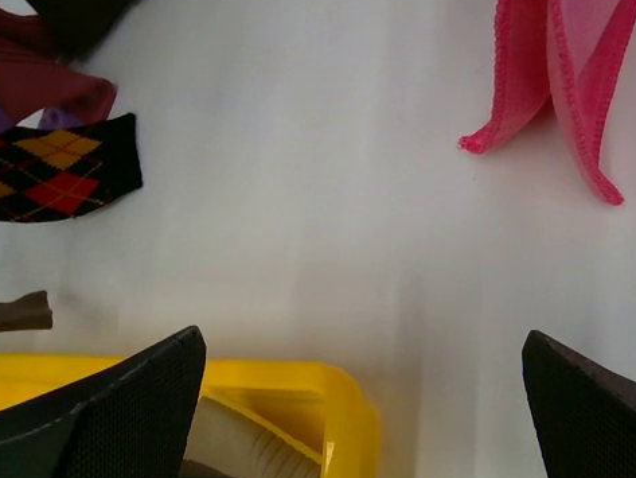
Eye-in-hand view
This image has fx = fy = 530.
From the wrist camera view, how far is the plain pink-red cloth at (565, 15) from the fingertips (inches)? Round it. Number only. 4
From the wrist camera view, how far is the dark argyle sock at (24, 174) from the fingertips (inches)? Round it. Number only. 13
